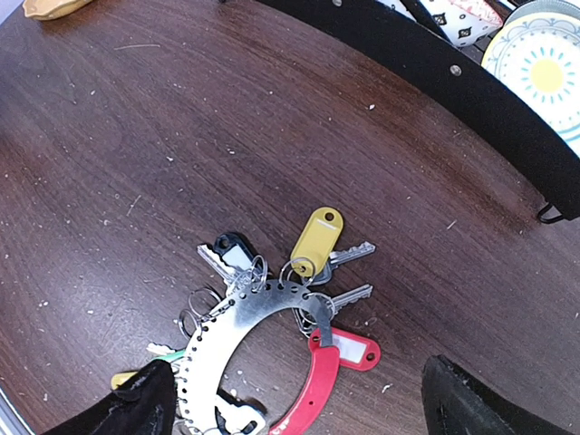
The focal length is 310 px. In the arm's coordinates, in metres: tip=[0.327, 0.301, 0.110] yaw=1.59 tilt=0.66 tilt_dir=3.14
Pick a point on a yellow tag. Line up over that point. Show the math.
Yellow tag: pixel (321, 233)
Spot straight below the gripper: (295, 338)
Error right in the image ≈ 0.017 m
Error up in the image ≈ 0.068 m
Image right, in the arm's axes = (cos(yaw), sin(yaw)) = (cos(1.59), sin(1.59)) = (-0.019, 1.000)
Image up, in the arm's axes = (-sin(yaw), cos(yaw)) = (-1.000, -0.019)
Move = error right × image right + error up × image up = 0.017 × (-0.019, 1.000) + 0.068 × (-1.000, -0.019) = (-0.068, 0.016) m
New position = tip + move = (0.327, 0.301) + (-0.068, 0.016) = (0.259, 0.317) m
Length of the move = √((-0.068)² + 0.016²) = 0.070 m
Already lined up (within 0.02 m)? 0.070 ≥ 0.02, so no
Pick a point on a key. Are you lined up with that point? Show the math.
Key: pixel (339, 257)
Spot straight below the gripper: (295, 338)
Error right in the image ≈ 0.029 m
Error up in the image ≈ 0.051 m
Image right, in the arm's axes = (cos(yaw), sin(yaw)) = (cos(1.59), sin(1.59)) = (-0.019, 1.000)
Image up, in the arm's axes = (-sin(yaw), cos(yaw)) = (-1.000, -0.019)
Move = error right × image right + error up × image up = 0.029 × (-0.019, 1.000) + 0.051 × (-1.000, -0.019) = (-0.052, 0.028) m
New position = tip + move = (0.327, 0.301) + (-0.052, 0.028) = (0.275, 0.329) m
Length of the move = √((-0.052)² + 0.028²) = 0.059 m
Lined up (within 0.02 m)? 0.059 ≥ 0.02, so no
